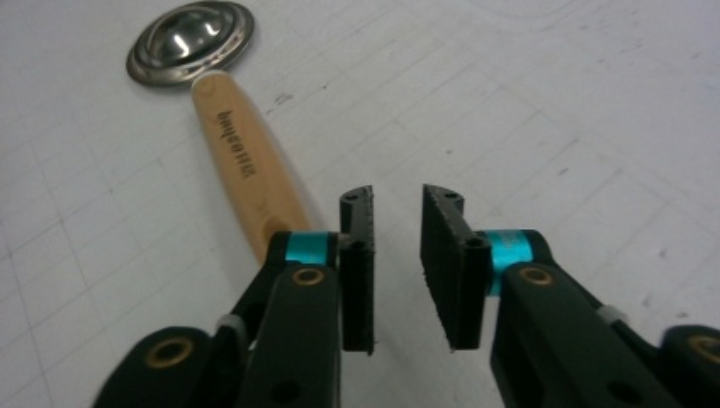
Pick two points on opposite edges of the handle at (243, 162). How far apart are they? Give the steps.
Physical size ≈ 2.2 cm
Opposite edges: (219, 174), (273, 149)
Size in pixels = √((273 - 219)² + (174 - 149)²) = 60 px
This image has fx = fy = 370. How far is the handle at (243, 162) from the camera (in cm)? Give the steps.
Depth = focal length · physical size / size in pixels = 370 · 2.2 / 60 = 13.6 cm
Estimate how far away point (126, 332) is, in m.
0.136
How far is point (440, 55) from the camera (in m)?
0.180
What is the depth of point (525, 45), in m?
0.176
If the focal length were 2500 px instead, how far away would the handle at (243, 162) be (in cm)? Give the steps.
Depth = focal length · physical size / size in pixels = 2500 · 2.2 / 60 = 91.7 cm
